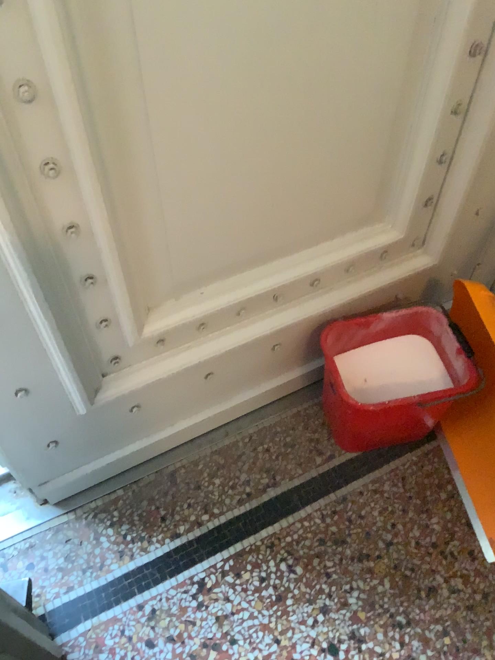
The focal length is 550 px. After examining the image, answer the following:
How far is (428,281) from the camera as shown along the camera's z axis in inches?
56.2

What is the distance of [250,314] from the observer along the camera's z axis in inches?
45.1

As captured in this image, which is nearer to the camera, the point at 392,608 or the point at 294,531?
the point at 392,608

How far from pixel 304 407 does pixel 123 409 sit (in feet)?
1.58

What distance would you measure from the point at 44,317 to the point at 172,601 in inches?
26.1

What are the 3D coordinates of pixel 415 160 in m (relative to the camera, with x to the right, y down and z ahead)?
(0.32, -0.31, 1.03)

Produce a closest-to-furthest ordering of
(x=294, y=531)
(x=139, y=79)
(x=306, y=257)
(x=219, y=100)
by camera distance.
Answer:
1. (x=139, y=79)
2. (x=219, y=100)
3. (x=306, y=257)
4. (x=294, y=531)

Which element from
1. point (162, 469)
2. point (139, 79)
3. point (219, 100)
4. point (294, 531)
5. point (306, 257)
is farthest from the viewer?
point (162, 469)

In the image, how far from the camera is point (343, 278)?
47.4 inches

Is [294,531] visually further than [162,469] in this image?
No

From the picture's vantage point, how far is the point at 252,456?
133 centimetres

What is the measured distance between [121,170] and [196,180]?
0.12 metres

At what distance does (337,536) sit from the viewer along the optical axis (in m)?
1.20

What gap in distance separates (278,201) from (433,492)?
77cm

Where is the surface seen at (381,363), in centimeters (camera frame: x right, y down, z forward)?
(32, 10, 130)

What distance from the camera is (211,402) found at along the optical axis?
1.29 meters

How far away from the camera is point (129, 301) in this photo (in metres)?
0.93

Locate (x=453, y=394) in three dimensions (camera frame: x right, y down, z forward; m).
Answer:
(0.43, 0.15, 1.14)

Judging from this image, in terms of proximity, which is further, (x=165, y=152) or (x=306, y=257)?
(x=306, y=257)

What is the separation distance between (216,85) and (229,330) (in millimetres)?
514

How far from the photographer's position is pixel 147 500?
126cm

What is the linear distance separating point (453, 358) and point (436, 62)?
23.9 inches

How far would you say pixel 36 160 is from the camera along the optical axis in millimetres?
689
